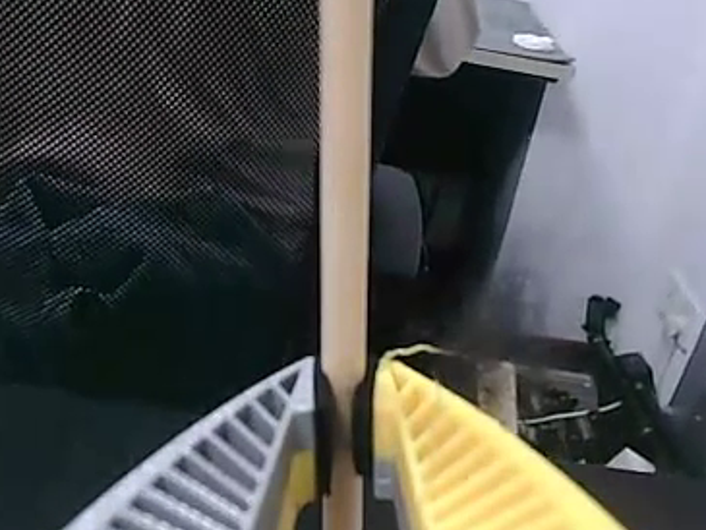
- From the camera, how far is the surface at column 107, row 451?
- about 0.38 meters
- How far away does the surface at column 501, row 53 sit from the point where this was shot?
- about 1.17 meters
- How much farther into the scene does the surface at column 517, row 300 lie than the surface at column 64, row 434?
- about 1.11 meters
